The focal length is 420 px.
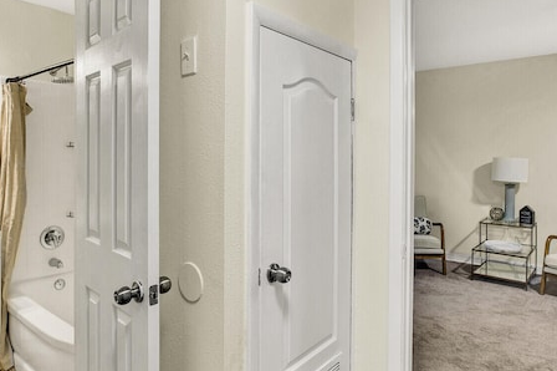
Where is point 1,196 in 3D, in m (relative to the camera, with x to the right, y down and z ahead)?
(-1.78, 0.06, 2.73)

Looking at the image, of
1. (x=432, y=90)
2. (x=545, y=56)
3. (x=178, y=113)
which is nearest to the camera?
(x=178, y=113)

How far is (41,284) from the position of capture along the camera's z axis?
116 inches

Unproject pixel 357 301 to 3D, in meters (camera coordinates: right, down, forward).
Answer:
(0.38, 0.56, 2.04)

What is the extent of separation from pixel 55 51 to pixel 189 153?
225 centimetres

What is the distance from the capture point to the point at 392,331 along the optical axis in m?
1.92

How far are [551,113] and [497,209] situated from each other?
1.26m

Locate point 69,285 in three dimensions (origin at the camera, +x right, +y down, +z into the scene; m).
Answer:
(-1.50, 0.71, 3.08)

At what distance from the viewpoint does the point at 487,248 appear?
463 cm

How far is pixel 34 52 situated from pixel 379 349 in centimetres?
296

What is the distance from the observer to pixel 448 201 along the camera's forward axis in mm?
5423

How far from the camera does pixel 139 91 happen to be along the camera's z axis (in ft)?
4.05

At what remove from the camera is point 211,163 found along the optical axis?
4.54ft

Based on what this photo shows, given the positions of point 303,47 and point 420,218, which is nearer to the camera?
point 303,47

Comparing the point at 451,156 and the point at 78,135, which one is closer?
the point at 78,135

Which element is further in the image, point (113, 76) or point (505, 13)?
point (505, 13)

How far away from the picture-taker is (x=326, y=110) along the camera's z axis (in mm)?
1772

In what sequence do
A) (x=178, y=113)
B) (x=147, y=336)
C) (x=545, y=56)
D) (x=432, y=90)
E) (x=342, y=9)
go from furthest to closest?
(x=432, y=90), (x=545, y=56), (x=342, y=9), (x=178, y=113), (x=147, y=336)

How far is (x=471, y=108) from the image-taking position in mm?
5192

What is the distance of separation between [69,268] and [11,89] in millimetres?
1296

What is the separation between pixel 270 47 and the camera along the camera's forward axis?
1475mm

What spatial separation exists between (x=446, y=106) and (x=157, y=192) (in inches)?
197

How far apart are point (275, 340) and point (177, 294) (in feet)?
1.32
